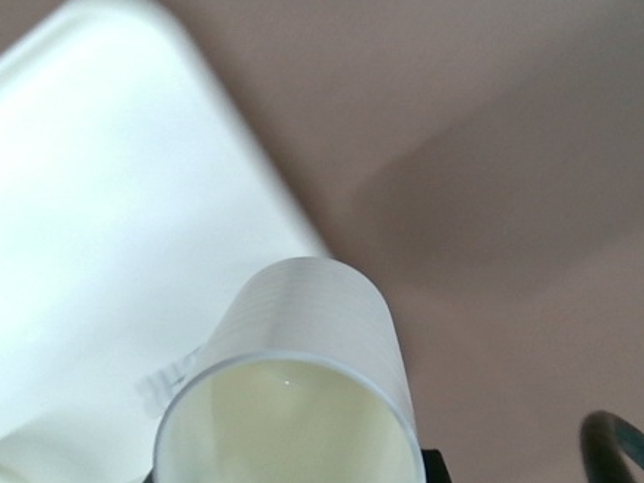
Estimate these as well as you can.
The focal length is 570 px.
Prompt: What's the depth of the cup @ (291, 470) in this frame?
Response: 17.0 centimeters

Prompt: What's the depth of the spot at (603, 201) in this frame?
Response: 23.4 centimeters

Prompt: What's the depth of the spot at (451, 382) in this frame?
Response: 27.0 centimeters

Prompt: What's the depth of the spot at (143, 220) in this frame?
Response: 25.5 centimeters

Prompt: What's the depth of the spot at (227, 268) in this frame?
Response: 25.7 centimeters

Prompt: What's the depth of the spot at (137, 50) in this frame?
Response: 22.9 centimeters

